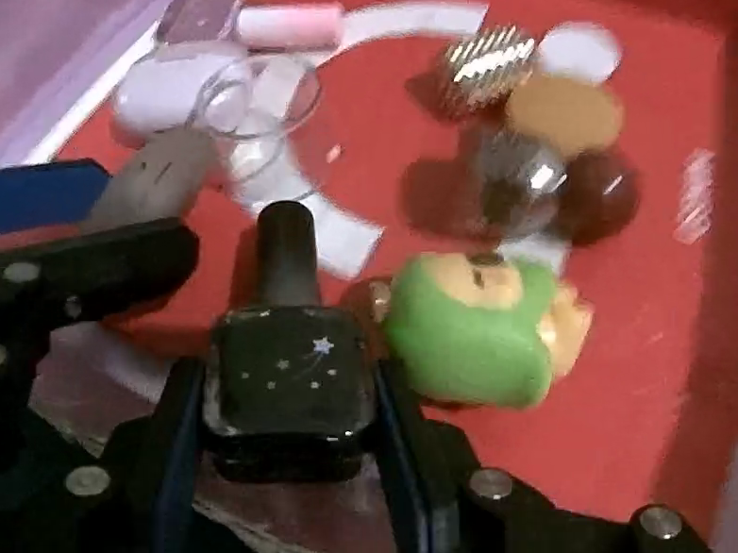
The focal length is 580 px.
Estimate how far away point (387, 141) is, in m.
0.196
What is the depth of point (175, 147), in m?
0.155
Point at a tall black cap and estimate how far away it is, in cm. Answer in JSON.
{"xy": [287, 258], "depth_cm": 14.5}
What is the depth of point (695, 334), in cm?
13.0
